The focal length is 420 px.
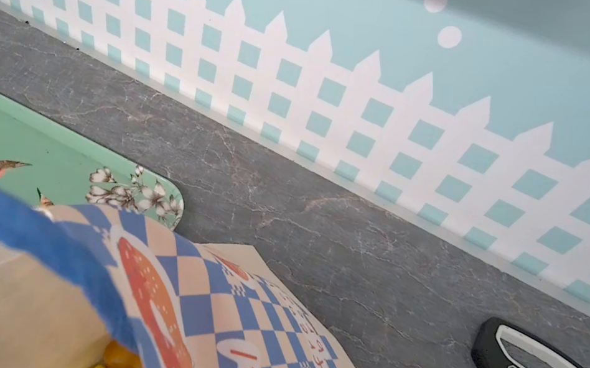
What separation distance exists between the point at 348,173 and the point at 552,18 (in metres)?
0.26

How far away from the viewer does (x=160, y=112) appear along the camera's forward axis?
1.944ft

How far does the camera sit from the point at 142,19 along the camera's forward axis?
0.61m

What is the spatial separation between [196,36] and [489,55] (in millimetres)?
350

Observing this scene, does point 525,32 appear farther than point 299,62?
No

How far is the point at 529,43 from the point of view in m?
0.47

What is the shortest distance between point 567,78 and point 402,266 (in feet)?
0.75

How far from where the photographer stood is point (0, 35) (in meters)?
0.61

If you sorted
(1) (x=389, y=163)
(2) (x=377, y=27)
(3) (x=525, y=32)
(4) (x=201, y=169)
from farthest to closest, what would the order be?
(1) (x=389, y=163)
(4) (x=201, y=169)
(2) (x=377, y=27)
(3) (x=525, y=32)

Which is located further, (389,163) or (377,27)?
(389,163)

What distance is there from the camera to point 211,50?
0.59m

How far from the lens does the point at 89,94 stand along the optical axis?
57.7 centimetres

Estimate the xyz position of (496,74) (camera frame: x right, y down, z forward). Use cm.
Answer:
(18.9, -10.1, 49.3)

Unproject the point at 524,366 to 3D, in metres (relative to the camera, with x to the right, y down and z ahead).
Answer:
(0.217, 0.172, 0.485)

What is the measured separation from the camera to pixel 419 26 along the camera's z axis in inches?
19.26

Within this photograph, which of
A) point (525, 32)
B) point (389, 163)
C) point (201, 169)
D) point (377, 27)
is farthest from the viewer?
point (389, 163)

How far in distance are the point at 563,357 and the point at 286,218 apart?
0.30 m

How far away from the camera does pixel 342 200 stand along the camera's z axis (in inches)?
22.78

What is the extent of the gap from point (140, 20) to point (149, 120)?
154mm

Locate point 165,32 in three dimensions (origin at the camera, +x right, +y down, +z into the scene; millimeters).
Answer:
(-196, -213, 607)

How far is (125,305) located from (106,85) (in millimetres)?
602

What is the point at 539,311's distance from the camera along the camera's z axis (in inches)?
21.75

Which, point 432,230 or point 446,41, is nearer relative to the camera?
point 446,41
